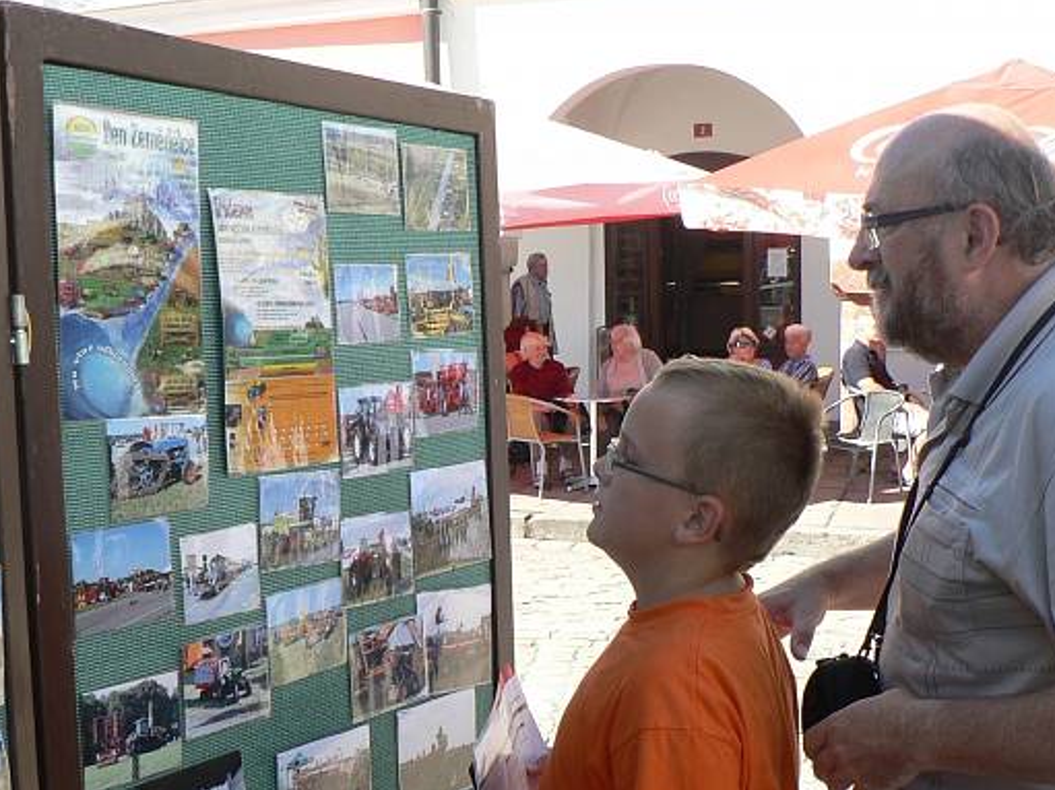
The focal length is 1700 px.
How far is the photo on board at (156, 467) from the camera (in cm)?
232.8
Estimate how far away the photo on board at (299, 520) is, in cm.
258.6
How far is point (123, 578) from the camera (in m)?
2.29
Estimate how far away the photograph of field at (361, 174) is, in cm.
263.9
